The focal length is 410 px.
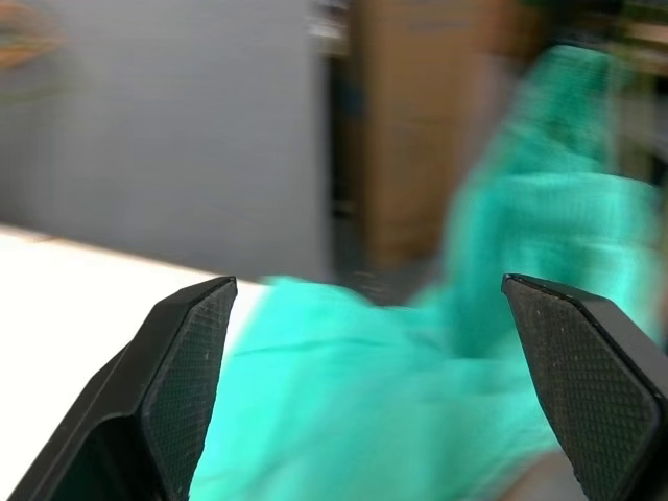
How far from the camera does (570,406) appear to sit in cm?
7.9

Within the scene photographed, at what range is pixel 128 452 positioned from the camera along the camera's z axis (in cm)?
6.0

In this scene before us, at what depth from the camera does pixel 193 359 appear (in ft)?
0.253

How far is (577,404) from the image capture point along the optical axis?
76 millimetres

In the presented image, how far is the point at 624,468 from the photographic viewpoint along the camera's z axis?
0.065m

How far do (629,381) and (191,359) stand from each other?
7.2 cm

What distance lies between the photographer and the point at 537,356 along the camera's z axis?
9.3 cm

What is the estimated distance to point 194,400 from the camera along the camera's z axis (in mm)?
77

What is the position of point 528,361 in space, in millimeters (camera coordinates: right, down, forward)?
(46, 26, 98)

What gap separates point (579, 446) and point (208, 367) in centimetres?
7.3

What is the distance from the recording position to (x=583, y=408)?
7.4 cm

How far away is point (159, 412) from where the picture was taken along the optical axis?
0.063m

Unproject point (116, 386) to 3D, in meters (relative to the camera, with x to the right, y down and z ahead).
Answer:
(-0.033, 0.021, 0.062)

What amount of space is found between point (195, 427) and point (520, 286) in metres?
0.079

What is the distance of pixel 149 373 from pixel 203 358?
0.060 ft

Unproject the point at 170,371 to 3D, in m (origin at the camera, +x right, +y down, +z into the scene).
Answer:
(-0.026, 0.020, 0.067)

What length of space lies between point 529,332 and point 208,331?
2.86 inches

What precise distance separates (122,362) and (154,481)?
0.76 inches
